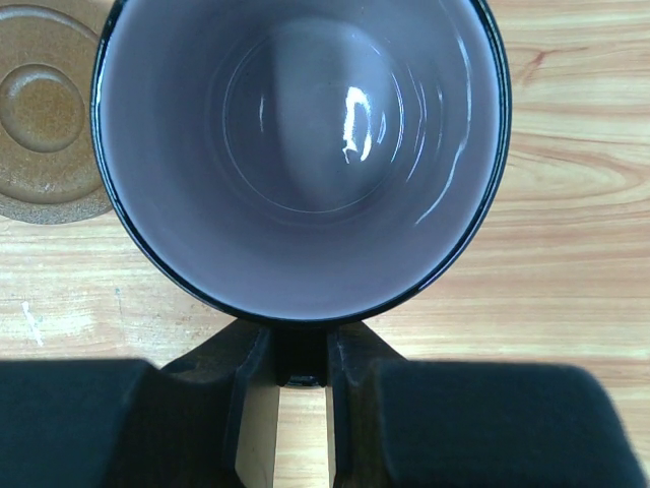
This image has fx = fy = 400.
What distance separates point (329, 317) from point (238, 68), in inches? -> Straight line: 3.0 in.
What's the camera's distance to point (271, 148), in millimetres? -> I'd say 119 mm.
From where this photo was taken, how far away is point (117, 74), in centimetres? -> Point (117, 74) sits about 8.4 cm away.
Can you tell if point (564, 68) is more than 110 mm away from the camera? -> yes
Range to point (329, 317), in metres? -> 0.088 m or so.
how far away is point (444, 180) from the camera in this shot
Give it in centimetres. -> Roughly 9.3 cm.
